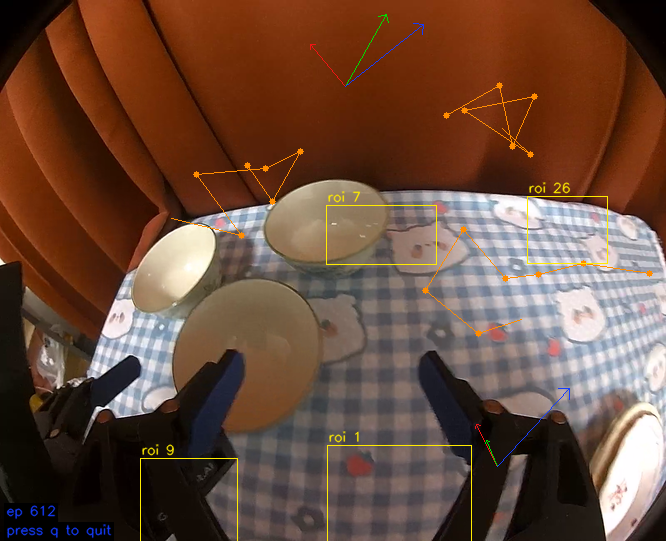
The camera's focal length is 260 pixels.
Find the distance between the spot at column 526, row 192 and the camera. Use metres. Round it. I'd estimate 0.31 m.
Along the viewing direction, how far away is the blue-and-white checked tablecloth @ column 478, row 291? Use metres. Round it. That's 0.25 m.
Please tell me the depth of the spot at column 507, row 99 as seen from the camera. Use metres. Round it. It's roughly 0.20 m from the lens.
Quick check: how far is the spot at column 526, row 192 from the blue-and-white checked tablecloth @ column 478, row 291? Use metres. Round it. It comes to 0.24 m.
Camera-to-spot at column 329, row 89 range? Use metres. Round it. About 0.23 m from the camera.
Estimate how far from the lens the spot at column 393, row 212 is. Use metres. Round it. Depth: 0.33 m.
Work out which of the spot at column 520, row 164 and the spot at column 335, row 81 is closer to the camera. The spot at column 335, row 81, by the look of it.
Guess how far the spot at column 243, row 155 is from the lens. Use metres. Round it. 0.31 m.
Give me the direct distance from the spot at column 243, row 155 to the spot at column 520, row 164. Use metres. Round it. Around 0.41 m, point to point.
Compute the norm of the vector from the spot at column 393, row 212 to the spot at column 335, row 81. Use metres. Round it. Just about 0.19 m.
